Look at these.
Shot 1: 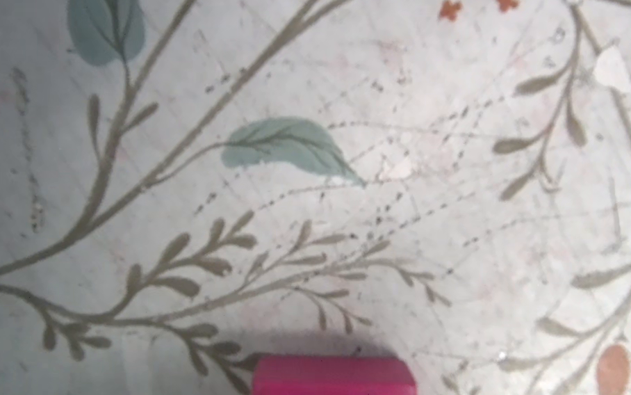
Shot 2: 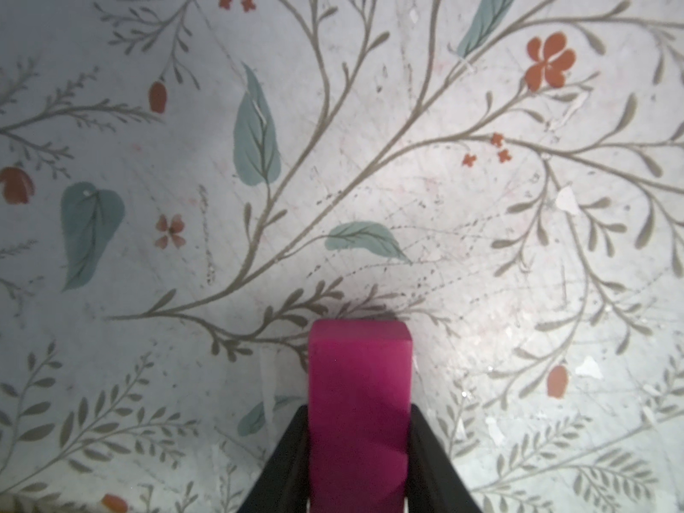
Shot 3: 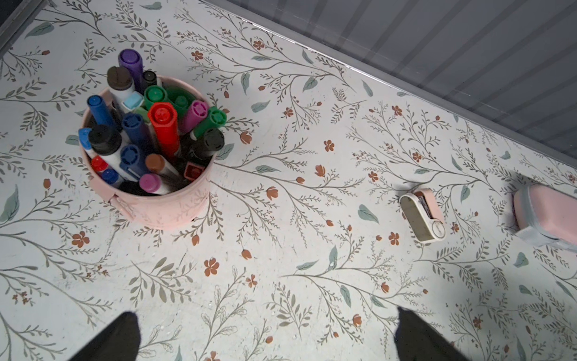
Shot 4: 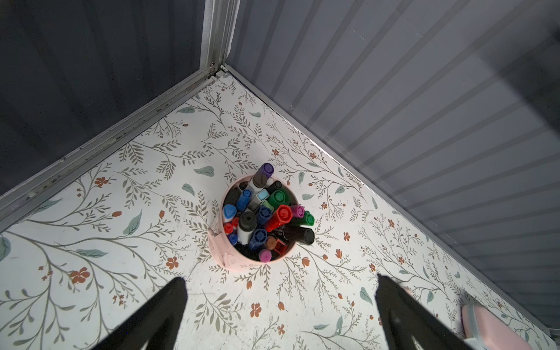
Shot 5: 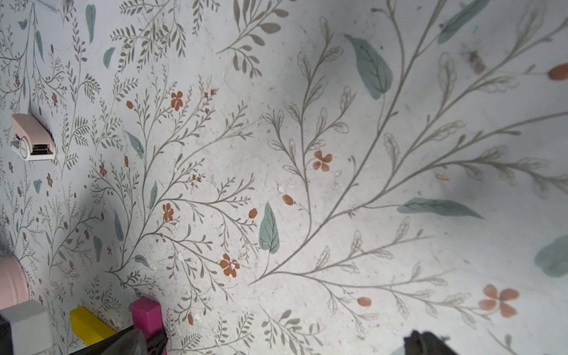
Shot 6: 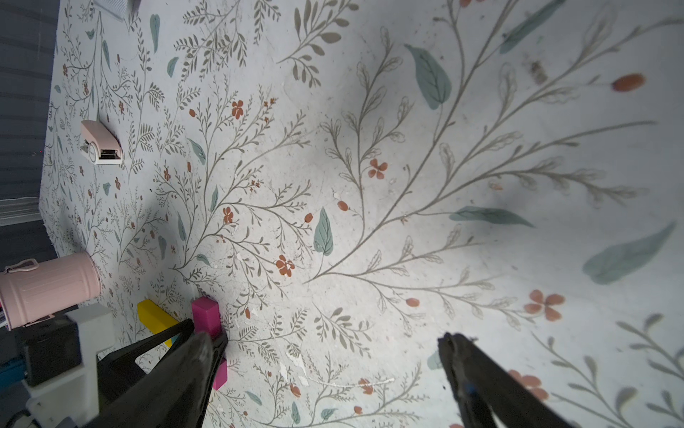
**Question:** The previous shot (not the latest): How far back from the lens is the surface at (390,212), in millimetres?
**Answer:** 142

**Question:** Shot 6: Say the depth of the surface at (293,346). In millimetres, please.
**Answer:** 213

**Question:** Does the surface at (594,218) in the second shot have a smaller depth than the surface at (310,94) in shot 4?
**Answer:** Yes

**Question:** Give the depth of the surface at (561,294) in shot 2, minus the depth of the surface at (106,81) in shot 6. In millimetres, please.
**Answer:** -212

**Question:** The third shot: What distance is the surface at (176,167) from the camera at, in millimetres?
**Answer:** 197

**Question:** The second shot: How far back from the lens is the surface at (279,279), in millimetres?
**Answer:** 94

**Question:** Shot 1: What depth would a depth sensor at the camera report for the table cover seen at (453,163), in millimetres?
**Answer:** 92

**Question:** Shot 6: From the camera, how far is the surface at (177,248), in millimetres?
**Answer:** 287

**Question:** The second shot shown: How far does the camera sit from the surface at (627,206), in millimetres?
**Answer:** 86

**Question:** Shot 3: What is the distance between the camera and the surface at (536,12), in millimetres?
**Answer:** 371

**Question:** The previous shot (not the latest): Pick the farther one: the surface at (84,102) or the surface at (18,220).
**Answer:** surface at (18,220)

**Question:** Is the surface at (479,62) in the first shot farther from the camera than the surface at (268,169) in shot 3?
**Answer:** No

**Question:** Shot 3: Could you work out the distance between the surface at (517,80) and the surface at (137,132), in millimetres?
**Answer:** 569

